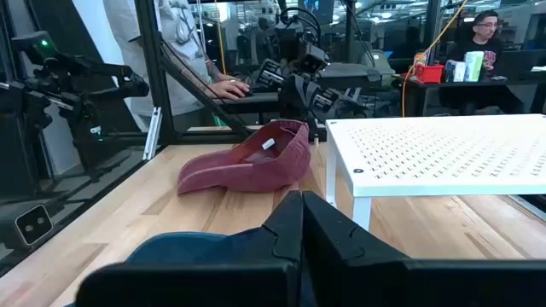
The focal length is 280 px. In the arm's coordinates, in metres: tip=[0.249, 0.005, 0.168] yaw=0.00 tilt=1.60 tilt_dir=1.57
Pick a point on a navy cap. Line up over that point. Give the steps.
Navy cap: pixel (205, 250)
Where the gripper would land: below the picture
Error right in the picture ≈ -0.103 m
Error up in the picture ≈ 0.167 m
Picture right, in the arm's axes = (cos(yaw), sin(yaw)) = (cos(0.00), sin(0.00)) = (1.000, 0.000)
Picture up, in the arm's axes = (-sin(yaw), cos(yaw)) = (0.000, 1.000)
Move = error right × picture right + error up × picture up = -0.103 × (1.000, 0.000) + 0.167 × (0.000, 1.000) = (-0.103, 0.167) m
Goal = tip + move = (0.249, 0.005) + (-0.103, 0.167) = (0.146, 0.172) m
Length of the move = √((-0.103)² + 0.167²) = 0.196 m
Lined up before the move (within 0.02 m)? 0.196 ≥ 0.02, so no
